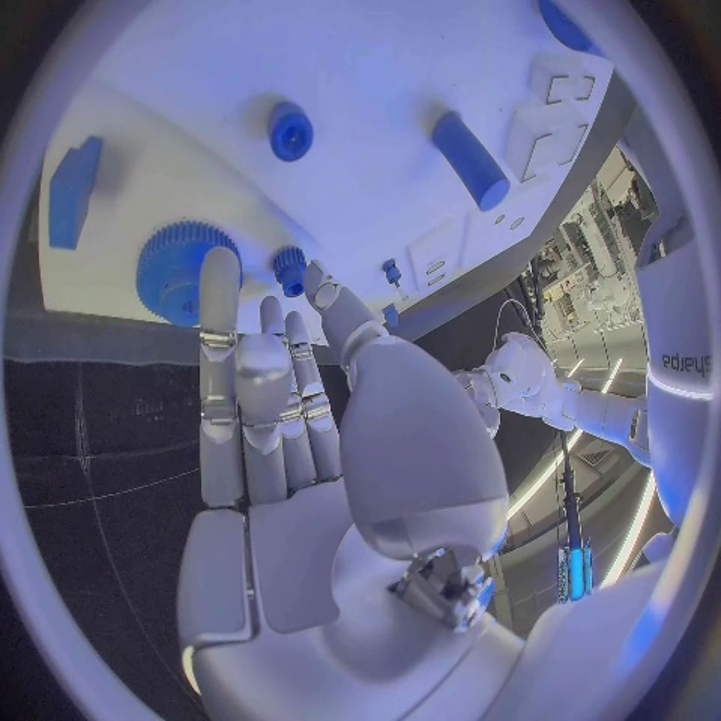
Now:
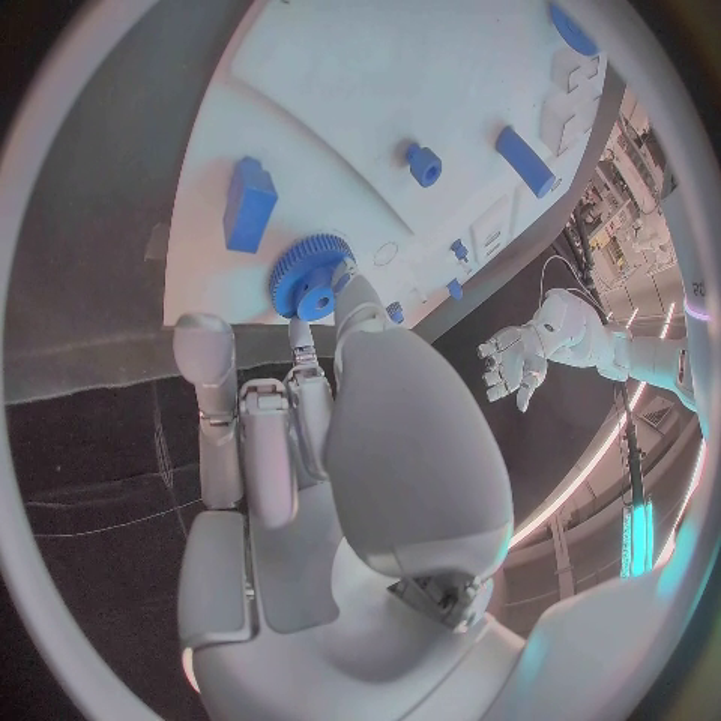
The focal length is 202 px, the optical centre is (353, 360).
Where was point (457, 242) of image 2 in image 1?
[389, 262]
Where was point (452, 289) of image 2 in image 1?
[388, 315]
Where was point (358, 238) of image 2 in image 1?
[239, 234]
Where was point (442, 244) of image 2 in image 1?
[371, 261]
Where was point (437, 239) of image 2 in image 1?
[361, 254]
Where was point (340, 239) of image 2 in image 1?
[211, 233]
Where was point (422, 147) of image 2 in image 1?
[297, 108]
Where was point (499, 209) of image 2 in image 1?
[444, 234]
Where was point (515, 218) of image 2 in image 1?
[465, 251]
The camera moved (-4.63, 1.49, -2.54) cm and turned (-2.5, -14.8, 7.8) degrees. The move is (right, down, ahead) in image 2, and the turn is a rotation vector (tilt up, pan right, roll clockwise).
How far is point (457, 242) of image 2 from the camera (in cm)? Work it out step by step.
Same point in image 1: (389, 262)
Lens distortion: too large to triangulate
Depth ~ 18.6 cm
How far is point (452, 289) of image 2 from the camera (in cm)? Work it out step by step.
Same point in image 1: (388, 315)
Lens distortion: too large to triangulate
Depth ~ 28.2 cm
